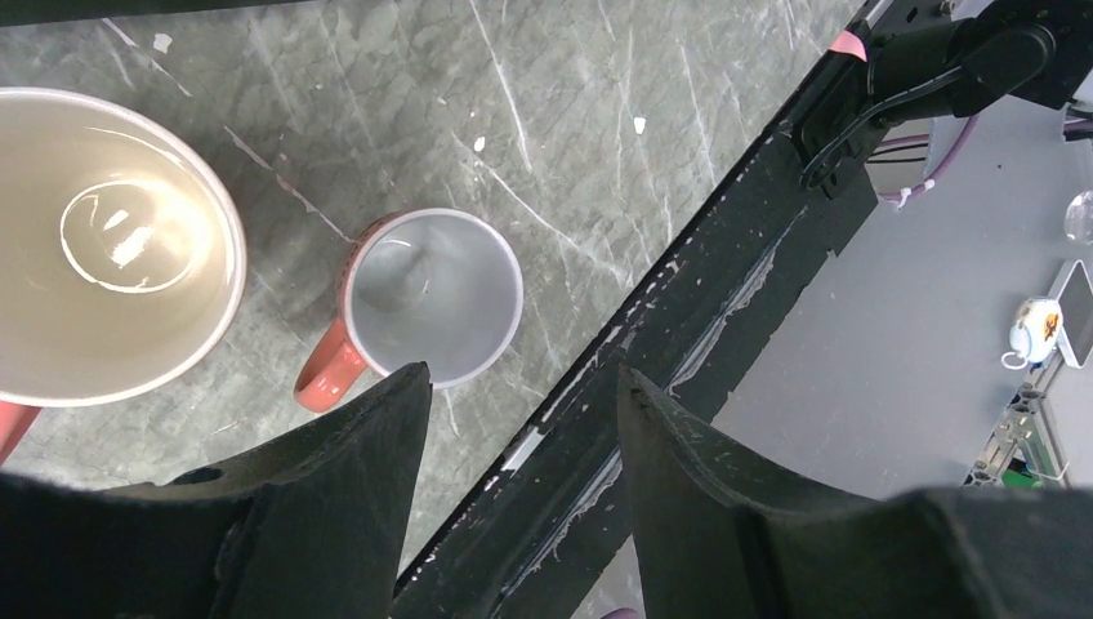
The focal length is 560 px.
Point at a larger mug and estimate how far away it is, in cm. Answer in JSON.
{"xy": [123, 250], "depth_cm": 22.7}
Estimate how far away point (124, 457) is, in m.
0.243
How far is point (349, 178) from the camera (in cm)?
26.9
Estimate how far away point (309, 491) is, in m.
0.074
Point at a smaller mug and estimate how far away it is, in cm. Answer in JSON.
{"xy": [431, 286], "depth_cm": 28.5}
